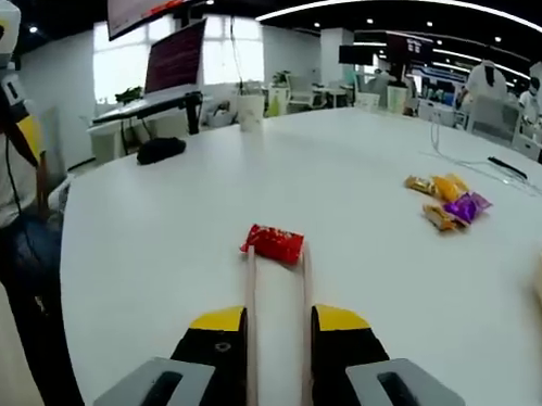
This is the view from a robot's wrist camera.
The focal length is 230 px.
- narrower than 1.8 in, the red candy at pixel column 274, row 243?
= Yep
